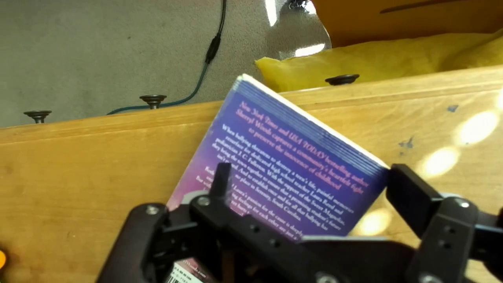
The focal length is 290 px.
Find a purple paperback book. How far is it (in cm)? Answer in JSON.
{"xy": [309, 178], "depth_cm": 16.2}
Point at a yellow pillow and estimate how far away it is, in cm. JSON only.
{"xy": [383, 60], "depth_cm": 44.6}
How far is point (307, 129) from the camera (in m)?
0.16
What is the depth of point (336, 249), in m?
0.09
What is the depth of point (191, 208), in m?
0.11
